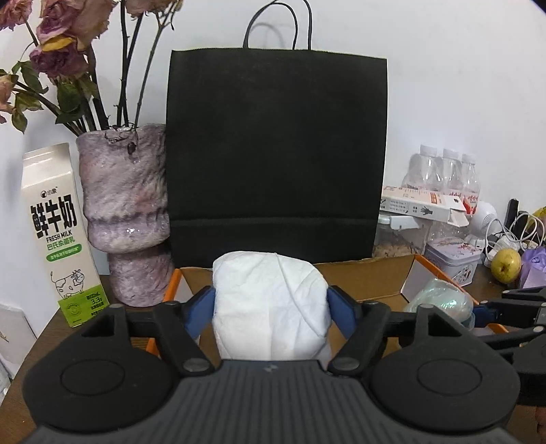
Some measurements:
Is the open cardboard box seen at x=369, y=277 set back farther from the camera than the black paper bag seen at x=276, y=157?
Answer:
Yes
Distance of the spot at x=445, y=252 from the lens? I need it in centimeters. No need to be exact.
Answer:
About 35cm
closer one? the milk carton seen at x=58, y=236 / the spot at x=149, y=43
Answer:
The milk carton seen at x=58, y=236
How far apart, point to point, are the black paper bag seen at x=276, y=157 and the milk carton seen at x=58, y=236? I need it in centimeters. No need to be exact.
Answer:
About 28cm
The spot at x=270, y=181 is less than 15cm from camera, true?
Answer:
No
